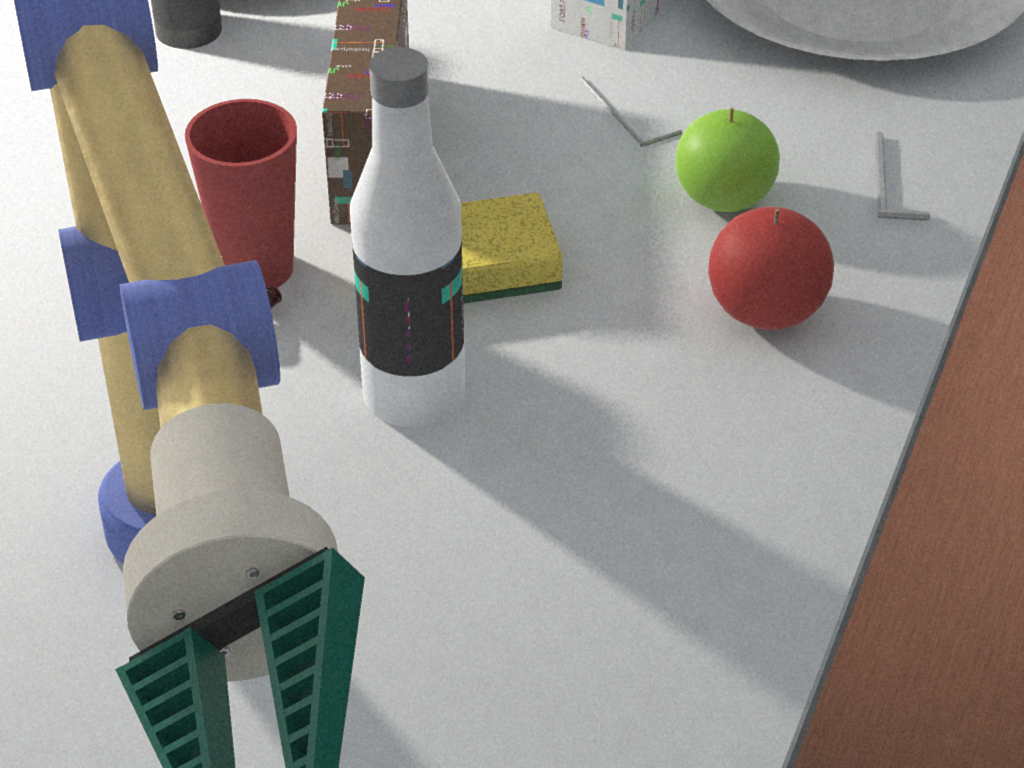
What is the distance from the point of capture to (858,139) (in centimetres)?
141.6

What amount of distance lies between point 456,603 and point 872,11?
2.045ft

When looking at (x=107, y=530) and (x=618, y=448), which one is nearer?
(x=107, y=530)

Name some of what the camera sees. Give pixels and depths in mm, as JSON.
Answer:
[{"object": "hex key", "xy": [625, 124], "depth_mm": 1424}, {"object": "bottle", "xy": [407, 255], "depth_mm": 1130}]

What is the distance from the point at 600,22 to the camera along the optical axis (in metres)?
1.49

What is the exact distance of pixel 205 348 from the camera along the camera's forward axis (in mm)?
889

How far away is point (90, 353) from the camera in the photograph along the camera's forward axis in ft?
4.15

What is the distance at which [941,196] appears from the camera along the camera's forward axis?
54.01 inches

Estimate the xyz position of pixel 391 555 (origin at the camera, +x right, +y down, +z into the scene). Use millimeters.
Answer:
(-65, 93, 1147)

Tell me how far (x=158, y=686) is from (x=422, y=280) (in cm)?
39.4

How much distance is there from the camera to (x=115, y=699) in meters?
1.08

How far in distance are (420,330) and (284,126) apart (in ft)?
0.59

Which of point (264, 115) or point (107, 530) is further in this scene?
point (264, 115)

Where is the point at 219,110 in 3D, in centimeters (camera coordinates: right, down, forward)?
(-17.5, -16.4, 126.8)

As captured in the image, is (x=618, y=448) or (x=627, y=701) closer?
(x=627, y=701)

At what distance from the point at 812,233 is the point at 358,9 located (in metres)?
0.34

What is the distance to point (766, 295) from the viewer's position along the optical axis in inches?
48.62

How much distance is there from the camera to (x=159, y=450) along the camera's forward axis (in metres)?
0.85
